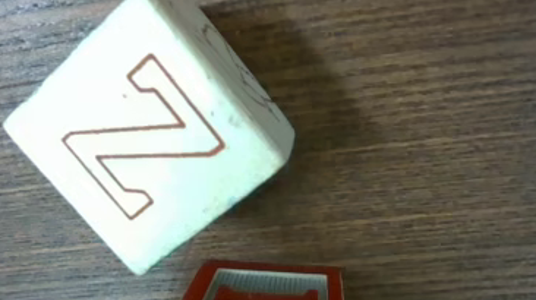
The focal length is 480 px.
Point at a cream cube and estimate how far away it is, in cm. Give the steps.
Pixel: (153, 130)
Edges: (79, 45), (226, 208)
Apparent size = √((226 - 79)² + (208 - 45)²) = 219 px
Real size ≈ 2.9 cm
Distance = focal length × real size / apparent size = 480 × 2.9 / 219 = 6.4 cm
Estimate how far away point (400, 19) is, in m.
0.085
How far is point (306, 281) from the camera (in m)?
0.092
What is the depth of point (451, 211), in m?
0.094
